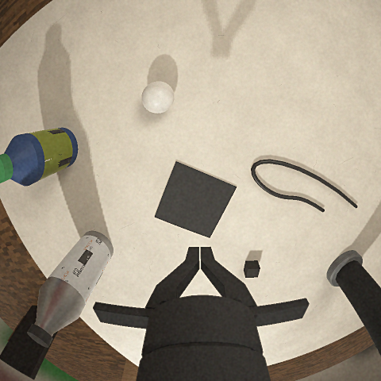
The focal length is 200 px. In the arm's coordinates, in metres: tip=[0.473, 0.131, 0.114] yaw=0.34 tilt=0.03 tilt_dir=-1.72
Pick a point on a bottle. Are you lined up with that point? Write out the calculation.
Bottle: pixel (70, 286)
Going straight down, the gripper lands at: (200, 193)
Error right in the picture ≈ -0.162 m
Error up in the picture ≈ -0.077 m
Picture right, in the arm's axes = (cos(yaw), sin(yaw)) = (cos(0.34), sin(0.34)) = (0.943, 0.333)
Picture up, in the arm's axes = (-sin(yaw), cos(yaw)) = (-0.333, 0.943)
Move = error right × picture right + error up × picture up = -0.162 × (0.943, 0.333) + (-0.077) × (-0.333, 0.943) = (-0.127, -0.127) m
New position = tip + move = (0.473, 0.131) + (-0.127, -0.127) = (0.346, 0.004) m
Length of the move = √((-0.127)² + (-0.127)²) = 0.180 m
Lined up (within 0.02 m)? 0.180 ≥ 0.02, so no
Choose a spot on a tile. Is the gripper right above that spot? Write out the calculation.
Tile: pixel (193, 200)
Going straight down, the gripper lands at: (200, 193)
Error right in the picture ≈ -0.009 m
Error up in the picture ≈ -0.011 m
Picture right, in the arm's axes = (cos(yaw), sin(yaw)) = (cos(0.34), sin(0.34)) = (0.943, 0.333)
Picture up, in the arm's axes = (-sin(yaw), cos(yaw)) = (-0.333, 0.943)
Move = error right × picture right + error up × picture up = -0.009 × (0.943, 0.333) + (-0.011) × (-0.333, 0.943) = (-0.005, -0.013) m
New position = tip + move = (0.473, 0.131) + (-0.005, -0.013) = (0.468, 0.118) m
Length of the move = √((-0.005)² + (-0.013)²) = 0.014 m
Lined up (within 0.02 m)? 0.014 < 0.02, so yes
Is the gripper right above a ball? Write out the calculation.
Ball: pixel (157, 97)
Going straight down, the gripper lands at: (200, 193)
Error right in the picture ≈ -0.046 m
Error up in the picture ≈ 0.128 m
Picture right, in the arm's axes = (cos(yaw), sin(yaw)) = (cos(0.34), sin(0.34)) = (0.943, 0.333)
Picture up, in the arm's axes = (-sin(yaw), cos(yaw)) = (-0.333, 0.943)
Move = error right × picture right + error up × picture up = -0.046 × (0.943, 0.333) + 0.128 × (-0.333, 0.943) = (-0.086, 0.105) m
New position = tip + move = (0.473, 0.131) + (-0.086, 0.105) = (0.387, 0.236) m
Length of the move = √((-0.086)² + 0.105²) = 0.136 m
Lined up (within 0.02 m)? 0.136 ≥ 0.02, so no
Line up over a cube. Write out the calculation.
Cube: pixel (252, 269)
Going straight down, the gripper lands at: (200, 193)
Error right in the picture ≈ 0.083 m
Error up in the picture ≈ -0.127 m
Picture right, in the arm's axes = (cos(yaw), sin(yaw)) = (cos(0.34), sin(0.34)) = (0.943, 0.333)
Picture up, in the arm's axes = (-sin(yaw), cos(yaw)) = (-0.333, 0.943)
Move = error right × picture right + error up × picture up = 0.083 × (0.943, 0.333) + (-0.127) × (-0.333, 0.943) = (0.121, -0.092) m
New position = tip + move = (0.473, 0.131) + (0.121, -0.092) = (0.594, 0.039) m
Length of the move = √(0.121² + (-0.092)²) = 0.152 m
Already lined up (within 0.02 m)? 0.152 ≥ 0.02, so no
